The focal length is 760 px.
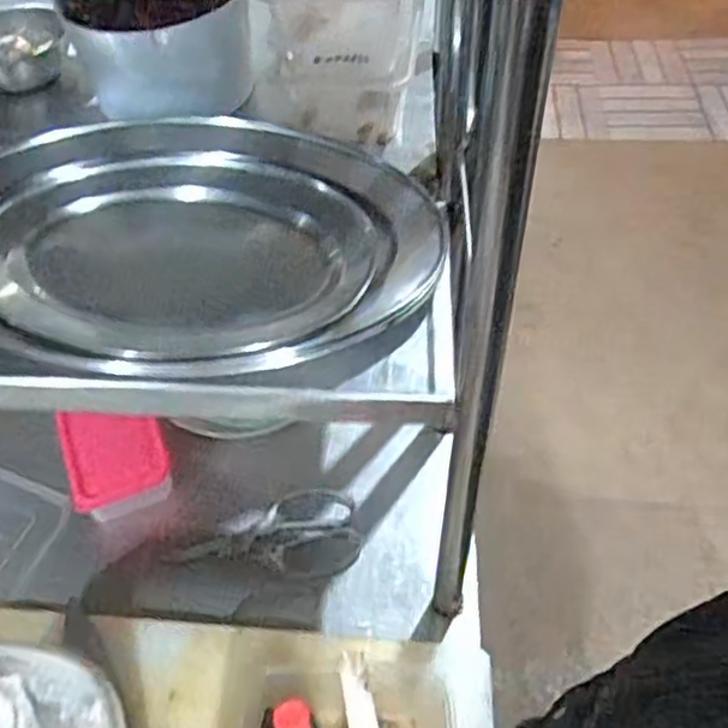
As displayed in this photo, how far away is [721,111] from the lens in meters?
2.518

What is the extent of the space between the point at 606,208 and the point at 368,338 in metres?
1.814

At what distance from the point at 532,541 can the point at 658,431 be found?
0.381 m

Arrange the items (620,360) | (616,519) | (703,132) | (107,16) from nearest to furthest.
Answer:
(107,16), (616,519), (620,360), (703,132)

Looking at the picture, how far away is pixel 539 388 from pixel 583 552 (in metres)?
0.418

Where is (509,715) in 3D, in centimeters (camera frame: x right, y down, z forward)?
(25.8, 61.9, 146.7)

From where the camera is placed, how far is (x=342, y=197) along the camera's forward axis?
0.543 m

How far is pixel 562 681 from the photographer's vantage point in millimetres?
1501

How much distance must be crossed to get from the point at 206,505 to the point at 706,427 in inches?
51.06

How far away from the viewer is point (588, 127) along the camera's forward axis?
2421 mm

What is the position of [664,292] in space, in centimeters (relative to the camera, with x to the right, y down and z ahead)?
(81.6, -20.1, 208.9)

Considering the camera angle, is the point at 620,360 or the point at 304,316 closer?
the point at 304,316

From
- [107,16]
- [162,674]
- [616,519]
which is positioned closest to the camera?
[107,16]

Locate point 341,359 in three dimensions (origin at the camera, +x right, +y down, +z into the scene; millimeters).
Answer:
(-14, -4, 475)

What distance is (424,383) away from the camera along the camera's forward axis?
48.3 cm

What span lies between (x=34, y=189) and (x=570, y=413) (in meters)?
1.493

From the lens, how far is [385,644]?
0.685 metres

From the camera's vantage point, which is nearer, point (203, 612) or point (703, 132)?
point (203, 612)

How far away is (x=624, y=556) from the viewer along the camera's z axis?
158.6 centimetres

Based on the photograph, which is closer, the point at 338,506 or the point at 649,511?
the point at 338,506

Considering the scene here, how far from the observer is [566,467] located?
1.672 m

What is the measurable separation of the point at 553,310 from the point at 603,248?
0.800ft

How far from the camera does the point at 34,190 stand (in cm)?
56.1
